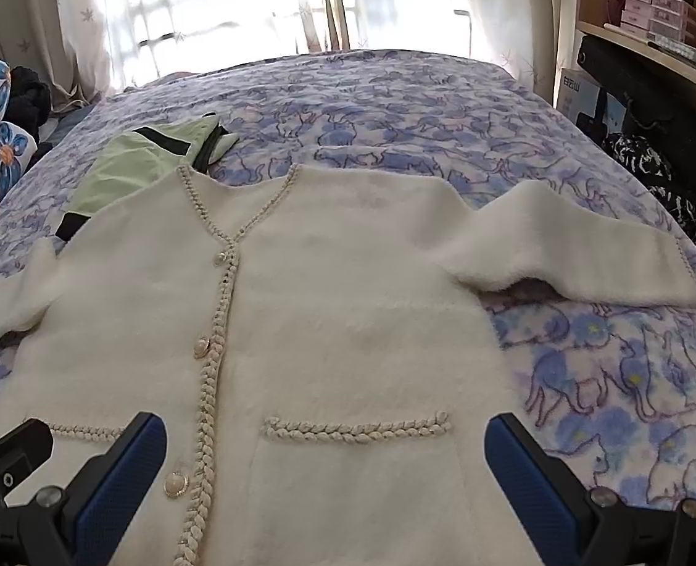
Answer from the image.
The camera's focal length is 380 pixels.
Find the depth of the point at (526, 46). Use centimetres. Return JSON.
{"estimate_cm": 102.0}

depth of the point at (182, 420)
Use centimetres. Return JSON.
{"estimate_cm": 27.0}

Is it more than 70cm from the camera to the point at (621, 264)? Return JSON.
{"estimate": false}

